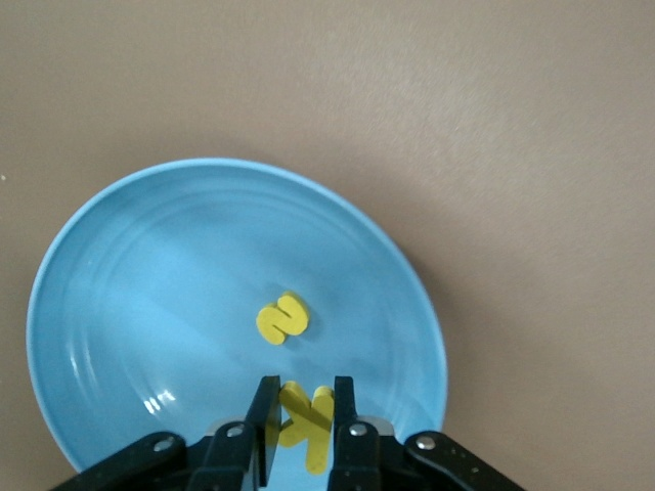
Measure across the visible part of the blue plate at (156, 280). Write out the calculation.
Actual size ≈ 18.4 cm
Opposite edges: (28, 324), (422, 287)
Size in the image = √((422 - 28)² + (324 - 287)²) = 396 px
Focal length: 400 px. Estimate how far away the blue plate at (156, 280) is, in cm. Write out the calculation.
Distance from the camera = focal length × actual size / size in the image = 400 × 18.4 / 396 = 18.6 cm
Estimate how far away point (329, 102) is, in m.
0.177
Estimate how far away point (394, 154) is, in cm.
17.8
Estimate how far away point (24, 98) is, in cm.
19.3
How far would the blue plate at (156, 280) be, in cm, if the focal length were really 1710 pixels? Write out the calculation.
Distance from the camera = focal length × actual size / size in the image = 1710 × 18.4 / 396 = 79.5 cm
